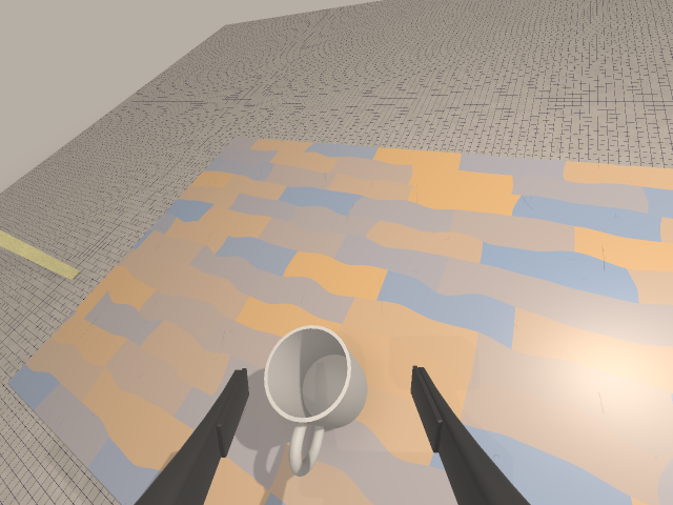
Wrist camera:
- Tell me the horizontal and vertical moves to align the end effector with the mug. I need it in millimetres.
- Left by 19mm, then down by 122mm.
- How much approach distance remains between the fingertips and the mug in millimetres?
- 135mm.
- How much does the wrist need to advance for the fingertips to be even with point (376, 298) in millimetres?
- 202mm.
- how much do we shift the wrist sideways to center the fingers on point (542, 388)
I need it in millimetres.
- Right by 202mm.
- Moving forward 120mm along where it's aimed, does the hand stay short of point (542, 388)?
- No.
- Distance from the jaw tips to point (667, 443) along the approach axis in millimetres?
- 46mm.
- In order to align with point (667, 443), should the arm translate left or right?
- Right.
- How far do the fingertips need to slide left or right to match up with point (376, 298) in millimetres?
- Right by 60mm.
